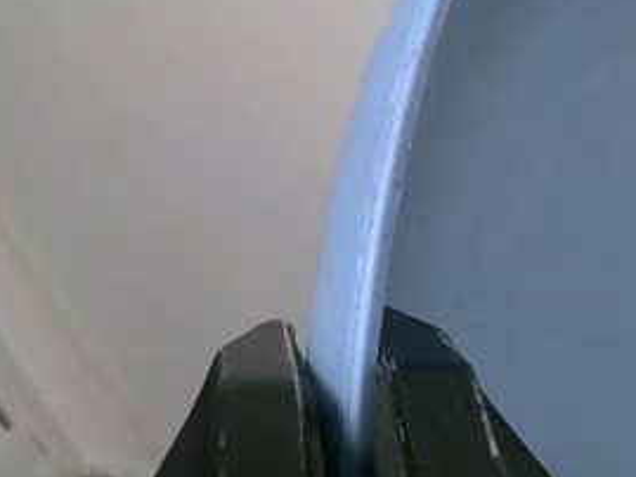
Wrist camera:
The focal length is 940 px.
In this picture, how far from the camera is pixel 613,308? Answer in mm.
approx. 145mm
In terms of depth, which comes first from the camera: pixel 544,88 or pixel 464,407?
pixel 464,407
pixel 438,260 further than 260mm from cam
no
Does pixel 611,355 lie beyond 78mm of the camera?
yes
